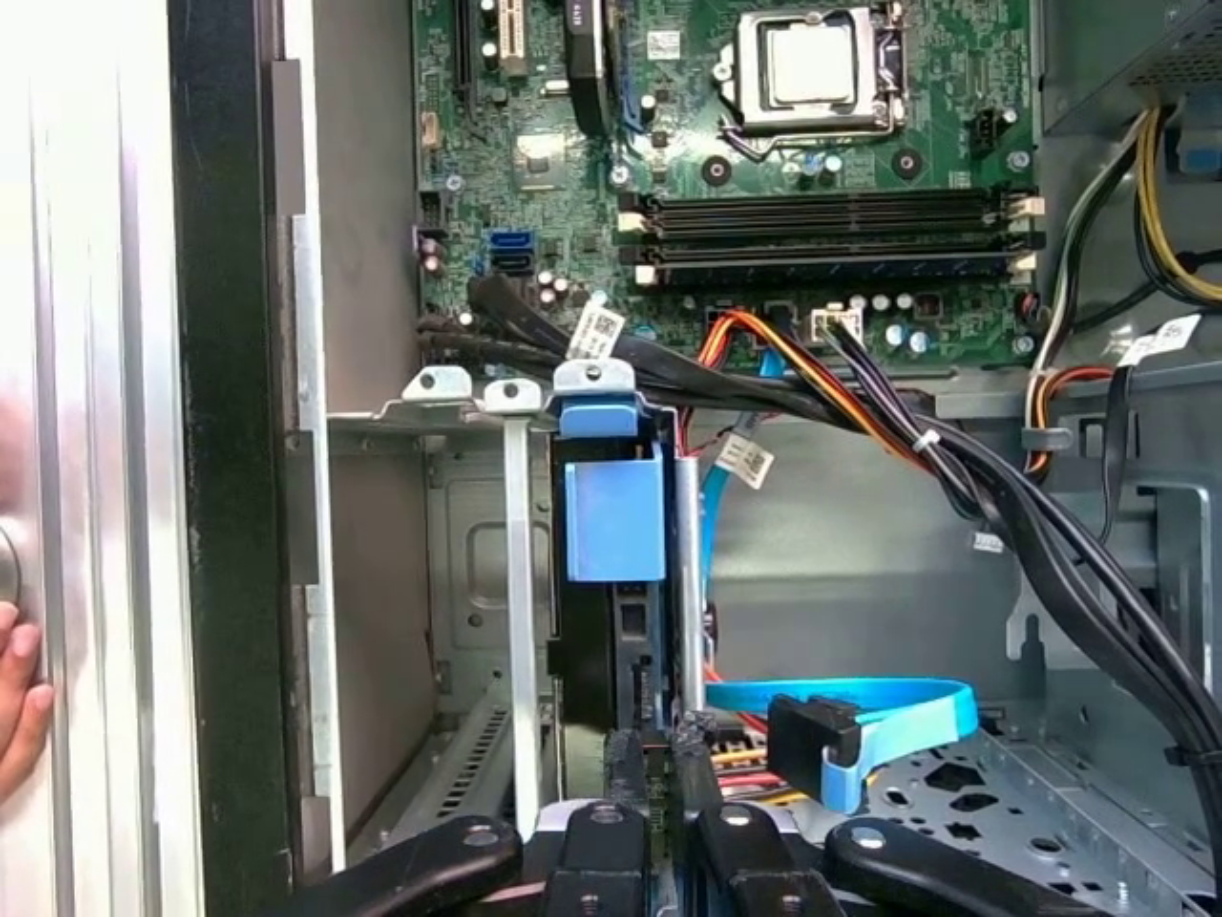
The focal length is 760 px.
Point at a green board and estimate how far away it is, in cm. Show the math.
Pixel: (965, 46)
Endpoints: (421, 184), (1033, 184)
Size in the image = 1033 - 421 = 612 px
True size ≈ 24.2 cm
Distance from the camera = focal length · true size / size in the image = 760 · 24.2 / 612 = 30.1 cm
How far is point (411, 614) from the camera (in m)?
0.289
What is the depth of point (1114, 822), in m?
0.230
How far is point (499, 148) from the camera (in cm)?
30.3
